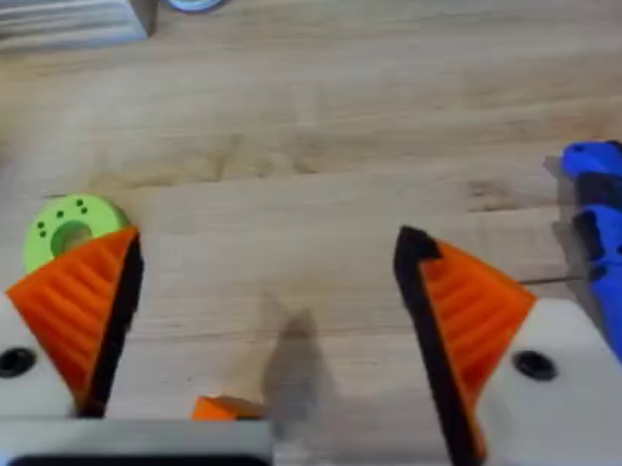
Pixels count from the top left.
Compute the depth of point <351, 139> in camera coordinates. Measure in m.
0.47 m

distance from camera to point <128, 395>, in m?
0.41 m

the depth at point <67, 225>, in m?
0.45 m

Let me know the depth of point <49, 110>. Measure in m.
0.51 m

